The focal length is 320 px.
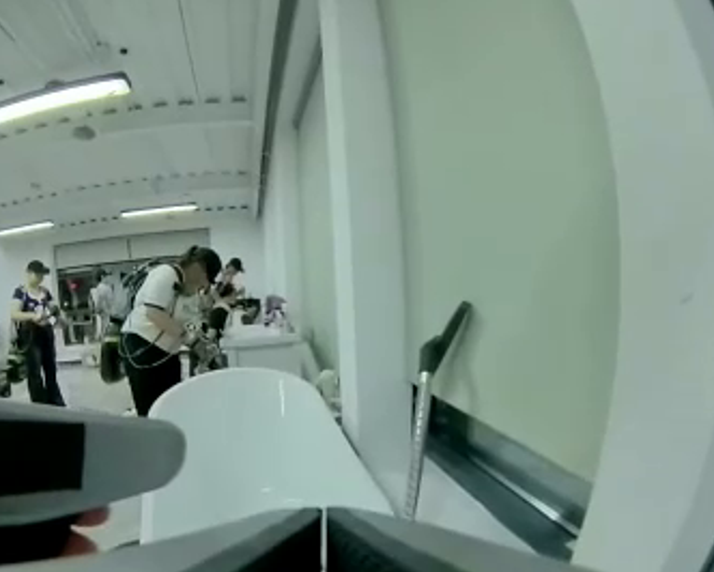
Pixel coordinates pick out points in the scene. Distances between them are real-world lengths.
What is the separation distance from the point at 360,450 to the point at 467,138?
968 mm

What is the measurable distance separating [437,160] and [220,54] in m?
2.38

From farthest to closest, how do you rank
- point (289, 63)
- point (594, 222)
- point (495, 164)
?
point (289, 63) > point (495, 164) > point (594, 222)

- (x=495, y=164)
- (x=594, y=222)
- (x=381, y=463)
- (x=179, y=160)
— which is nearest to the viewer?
(x=594, y=222)

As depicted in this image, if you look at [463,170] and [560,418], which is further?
[463,170]

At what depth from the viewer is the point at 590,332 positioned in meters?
0.44

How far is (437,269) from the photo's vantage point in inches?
34.60

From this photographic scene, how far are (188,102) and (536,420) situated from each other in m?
3.58

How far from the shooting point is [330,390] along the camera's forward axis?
5.224 ft

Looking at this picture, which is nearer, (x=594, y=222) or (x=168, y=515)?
(x=594, y=222)

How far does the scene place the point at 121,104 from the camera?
247.3 cm

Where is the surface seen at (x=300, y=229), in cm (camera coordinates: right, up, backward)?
(-49.7, 51.1, -285.4)

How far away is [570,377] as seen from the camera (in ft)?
1.52

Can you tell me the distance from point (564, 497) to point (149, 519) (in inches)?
40.57

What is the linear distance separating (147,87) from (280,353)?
2.61 meters

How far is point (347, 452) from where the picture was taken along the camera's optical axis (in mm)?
932

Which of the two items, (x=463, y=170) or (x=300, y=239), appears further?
(x=300, y=239)

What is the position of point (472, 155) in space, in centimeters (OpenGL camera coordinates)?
(26.0, 29.7, -71.4)

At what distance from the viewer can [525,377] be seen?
0.56 meters

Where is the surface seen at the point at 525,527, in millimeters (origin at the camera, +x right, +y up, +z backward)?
(430, -570, -616)

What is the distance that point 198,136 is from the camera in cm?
345.6

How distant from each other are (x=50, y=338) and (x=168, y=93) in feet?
8.75

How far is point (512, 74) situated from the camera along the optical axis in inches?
22.23
